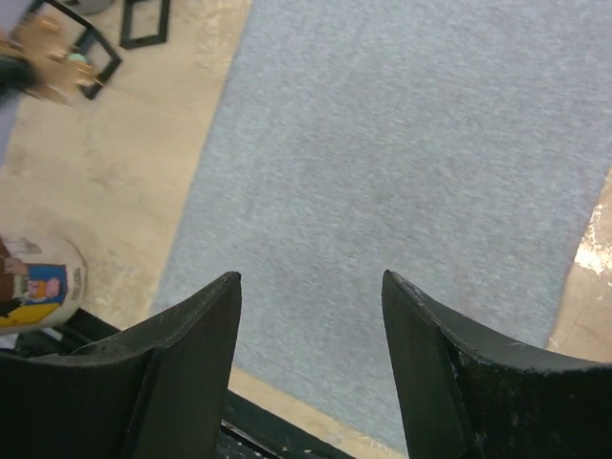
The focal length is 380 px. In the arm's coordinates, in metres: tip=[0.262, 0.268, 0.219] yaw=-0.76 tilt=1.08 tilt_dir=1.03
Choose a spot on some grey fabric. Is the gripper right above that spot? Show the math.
Grey fabric: pixel (424, 139)
Spot straight below the gripper: (398, 288)
Offset right in the picture ≈ 0.030 m
Offset up in the picture ≈ 0.132 m
Picture right, in the arm's axes = (cos(yaw), sin(yaw)) = (cos(-0.76), sin(-0.76)) = (0.725, -0.689)
Picture up, in the arm's axes = (-sin(yaw), cos(yaw)) = (0.689, 0.725)
Move = offset right · picture right + offset up · picture up = 0.030 · (0.725, -0.689) + 0.132 · (0.689, 0.725) = (0.113, 0.075) m
Goal = tip + move = (0.262, 0.268) + (0.113, 0.075) = (0.375, 0.343) m
Distance to move = √(0.113² + 0.075²) = 0.136 m
Lined up (within 0.02 m)? 0.136 ≥ 0.02, so no
